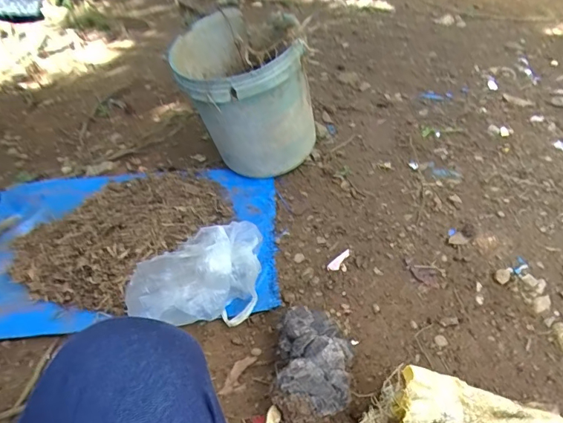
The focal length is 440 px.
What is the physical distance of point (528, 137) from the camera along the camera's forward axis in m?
1.23

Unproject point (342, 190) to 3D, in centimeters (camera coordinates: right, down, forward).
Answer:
(15.2, -5.2, 108.8)

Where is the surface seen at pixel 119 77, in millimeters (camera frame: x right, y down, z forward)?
(-814, -676, 2262)

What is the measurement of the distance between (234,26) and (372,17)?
122.3 cm

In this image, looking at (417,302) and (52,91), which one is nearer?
(417,302)

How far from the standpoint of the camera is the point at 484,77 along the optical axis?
1483 millimetres

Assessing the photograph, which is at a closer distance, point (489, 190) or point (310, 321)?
point (310, 321)

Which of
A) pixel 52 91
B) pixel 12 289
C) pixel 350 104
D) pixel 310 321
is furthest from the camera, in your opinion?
pixel 52 91

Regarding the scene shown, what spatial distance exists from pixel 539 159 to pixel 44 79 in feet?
7.21

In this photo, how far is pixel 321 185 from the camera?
111.2 centimetres

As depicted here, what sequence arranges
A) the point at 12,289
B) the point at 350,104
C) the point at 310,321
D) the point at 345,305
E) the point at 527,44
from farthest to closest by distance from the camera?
the point at 527,44, the point at 350,104, the point at 12,289, the point at 345,305, the point at 310,321

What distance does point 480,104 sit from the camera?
135.7cm

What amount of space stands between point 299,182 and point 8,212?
0.76 meters

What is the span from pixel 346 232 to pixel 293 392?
1.411ft

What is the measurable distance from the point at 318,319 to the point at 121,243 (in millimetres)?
431

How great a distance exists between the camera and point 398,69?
63.07 inches

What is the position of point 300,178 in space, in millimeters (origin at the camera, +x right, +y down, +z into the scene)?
(50, -86, 1129)

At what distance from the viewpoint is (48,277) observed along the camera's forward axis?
91.2cm

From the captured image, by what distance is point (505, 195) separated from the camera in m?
1.03

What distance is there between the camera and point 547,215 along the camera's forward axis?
0.96m

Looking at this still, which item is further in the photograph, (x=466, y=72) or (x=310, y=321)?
(x=466, y=72)

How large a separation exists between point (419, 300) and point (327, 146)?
555mm

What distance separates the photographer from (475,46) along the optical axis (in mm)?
1689
